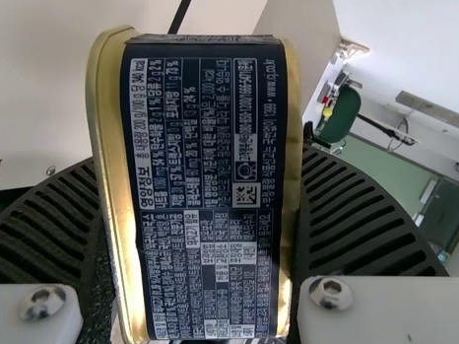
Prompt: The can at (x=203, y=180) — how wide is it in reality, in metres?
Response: 0.049

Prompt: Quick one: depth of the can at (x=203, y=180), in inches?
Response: 3.7

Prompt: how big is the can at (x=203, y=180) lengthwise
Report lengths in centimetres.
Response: 8.4

